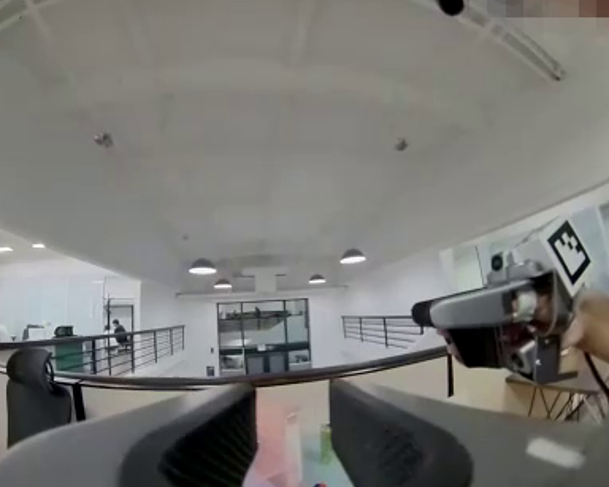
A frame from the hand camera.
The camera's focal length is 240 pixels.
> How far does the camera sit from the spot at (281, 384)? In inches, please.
34.6 inches
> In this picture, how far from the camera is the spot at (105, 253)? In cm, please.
306.2 centimeters
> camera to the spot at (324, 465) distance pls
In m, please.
0.616 meters
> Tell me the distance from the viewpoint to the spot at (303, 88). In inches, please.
95.1 inches
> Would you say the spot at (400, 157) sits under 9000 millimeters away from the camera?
yep
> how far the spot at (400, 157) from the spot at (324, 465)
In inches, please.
150.6 inches
